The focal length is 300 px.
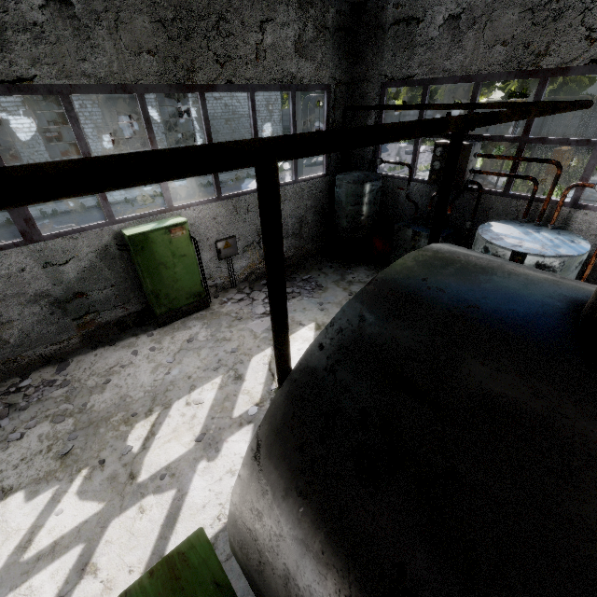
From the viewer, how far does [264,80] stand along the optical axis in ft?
24.1

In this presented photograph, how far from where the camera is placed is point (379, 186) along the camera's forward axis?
9.16 metres

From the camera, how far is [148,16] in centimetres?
550

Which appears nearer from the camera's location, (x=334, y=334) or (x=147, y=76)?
(x=334, y=334)

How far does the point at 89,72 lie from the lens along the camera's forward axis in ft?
17.4

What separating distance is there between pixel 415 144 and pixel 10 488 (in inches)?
443

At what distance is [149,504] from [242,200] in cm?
696

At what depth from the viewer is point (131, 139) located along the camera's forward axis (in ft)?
123

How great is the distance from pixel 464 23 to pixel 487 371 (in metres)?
8.77

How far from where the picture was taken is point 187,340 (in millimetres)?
7168

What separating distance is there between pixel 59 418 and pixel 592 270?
37.0 ft

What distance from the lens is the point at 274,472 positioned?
5.56ft

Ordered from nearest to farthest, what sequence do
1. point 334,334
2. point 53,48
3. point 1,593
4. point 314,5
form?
point 334,334, point 1,593, point 53,48, point 314,5

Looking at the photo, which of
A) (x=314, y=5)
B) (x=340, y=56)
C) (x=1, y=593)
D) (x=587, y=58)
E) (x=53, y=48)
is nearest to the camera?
(x=1, y=593)

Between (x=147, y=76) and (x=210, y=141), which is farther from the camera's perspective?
(x=210, y=141)

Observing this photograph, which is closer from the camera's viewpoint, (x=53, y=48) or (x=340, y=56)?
(x=53, y=48)

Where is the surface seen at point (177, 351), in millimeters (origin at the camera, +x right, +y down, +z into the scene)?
(-2789, 1217, 6891)

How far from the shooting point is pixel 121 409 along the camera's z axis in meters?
5.60

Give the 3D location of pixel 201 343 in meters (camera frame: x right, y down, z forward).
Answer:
(-2.29, 1.07, 7.08)

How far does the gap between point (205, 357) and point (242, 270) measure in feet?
11.1

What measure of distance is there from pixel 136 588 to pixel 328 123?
10420 millimetres

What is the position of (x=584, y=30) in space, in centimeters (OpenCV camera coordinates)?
(517, -485, 540)

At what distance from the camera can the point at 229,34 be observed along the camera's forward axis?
6473 mm
